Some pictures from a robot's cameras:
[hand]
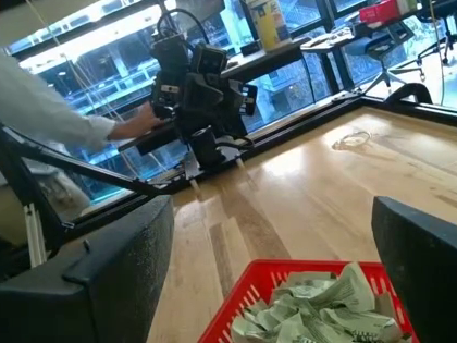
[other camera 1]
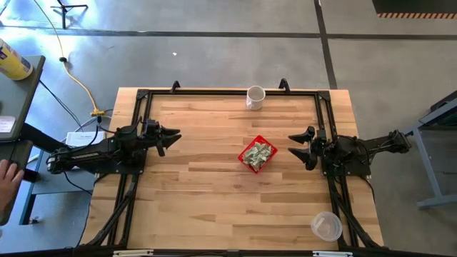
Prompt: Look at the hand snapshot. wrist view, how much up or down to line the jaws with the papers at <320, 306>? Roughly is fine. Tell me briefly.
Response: Roughly 6 inches down.

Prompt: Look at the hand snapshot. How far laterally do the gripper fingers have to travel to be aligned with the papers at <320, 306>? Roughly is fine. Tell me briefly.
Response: I'd say 2 inches to the right.

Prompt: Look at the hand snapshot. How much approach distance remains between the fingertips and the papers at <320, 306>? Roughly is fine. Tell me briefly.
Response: 4 inches ahead.

